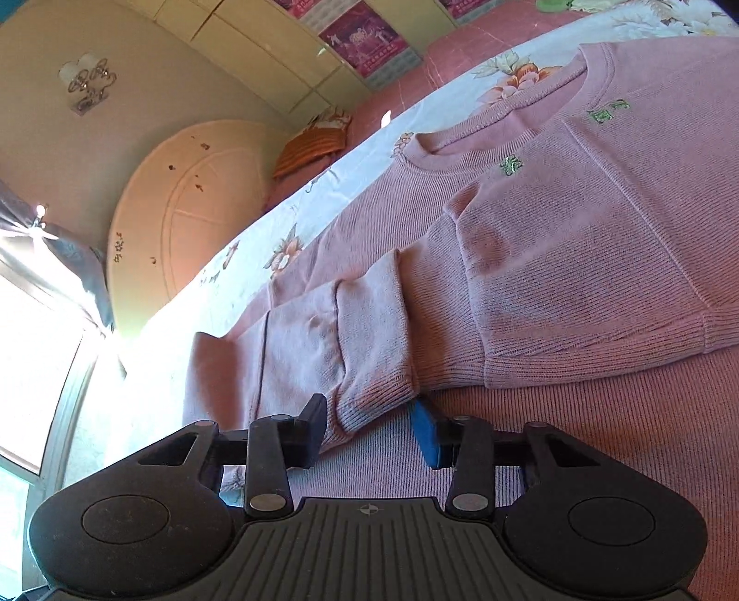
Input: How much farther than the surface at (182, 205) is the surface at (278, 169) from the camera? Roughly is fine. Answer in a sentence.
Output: The surface at (278, 169) sits 364 mm further back.
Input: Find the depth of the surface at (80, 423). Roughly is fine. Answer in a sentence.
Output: It's 724 mm away.
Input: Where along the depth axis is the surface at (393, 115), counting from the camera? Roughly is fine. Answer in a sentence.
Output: The camera is 1256 mm from the surface at (393, 115).
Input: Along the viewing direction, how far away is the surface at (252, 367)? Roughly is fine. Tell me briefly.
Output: Looks like 255 mm.
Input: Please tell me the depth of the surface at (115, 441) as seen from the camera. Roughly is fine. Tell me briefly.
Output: 521 mm.
